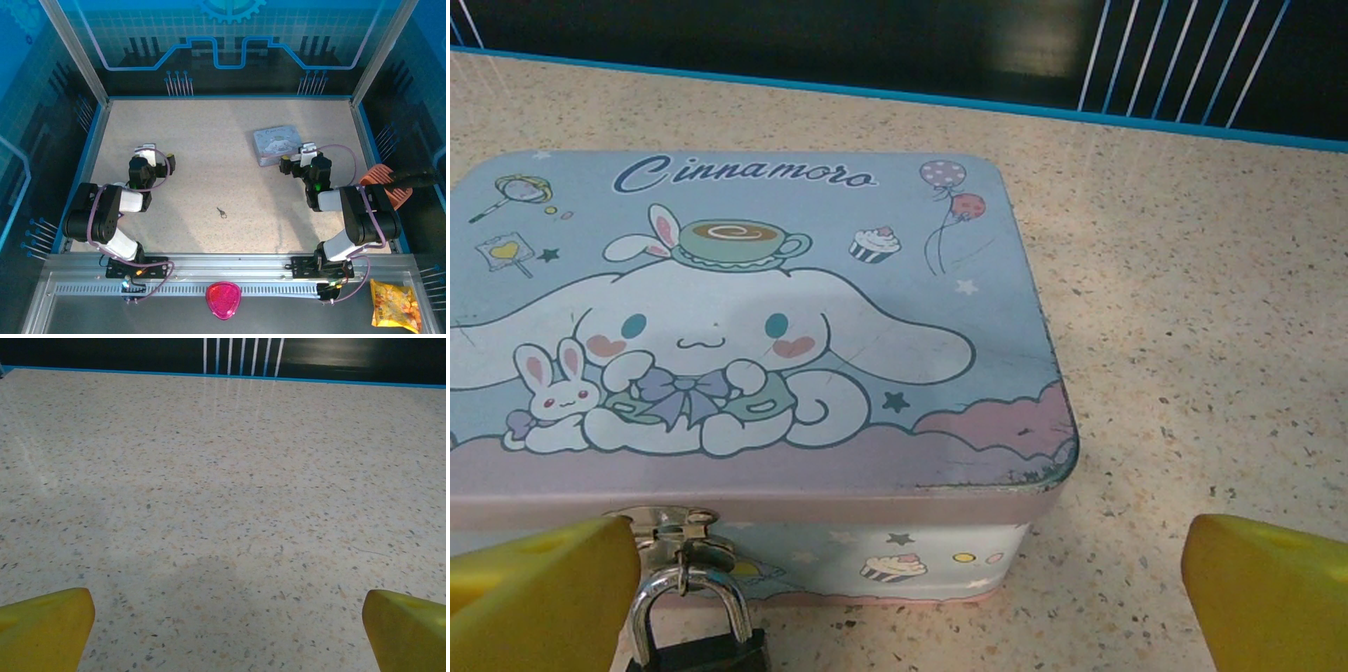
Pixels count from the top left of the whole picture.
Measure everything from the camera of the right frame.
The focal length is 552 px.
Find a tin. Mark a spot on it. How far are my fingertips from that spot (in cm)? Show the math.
Where the fingertips would meet: at (908, 545), depth ≈ 9.3 cm
Tin: at (730, 322), depth ≈ 13.3 cm
Ahead = object depth − fingertip depth = 13.3 − 9.3 = 4.0 cm
Right of the fingertips ≈ -4.2 cm
Down from the fingertips ≈ -3.9 cm
Straight-line distance = √(ahead² + right² + down²) = √(4.0² + (-4.2)² + (-3.9)²) = 7.0 cm
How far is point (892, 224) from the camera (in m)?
0.16
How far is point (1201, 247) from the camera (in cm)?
28.6
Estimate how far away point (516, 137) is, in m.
0.34
